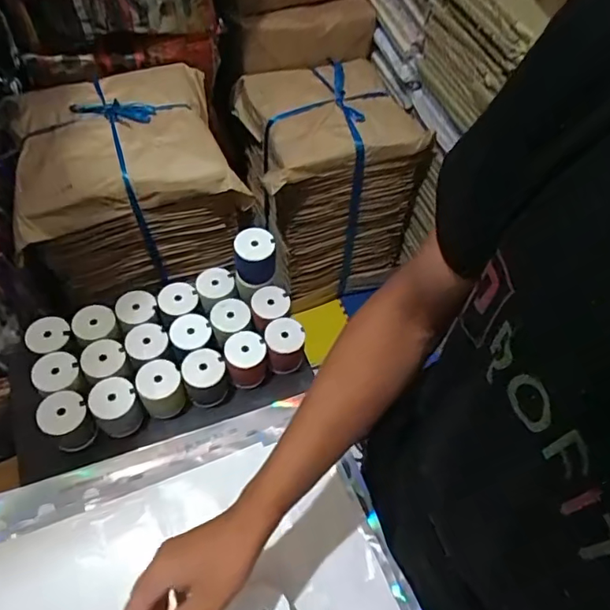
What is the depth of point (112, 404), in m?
0.63
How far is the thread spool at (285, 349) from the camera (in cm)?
72.8
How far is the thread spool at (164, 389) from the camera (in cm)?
67.6
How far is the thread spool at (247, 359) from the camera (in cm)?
71.1
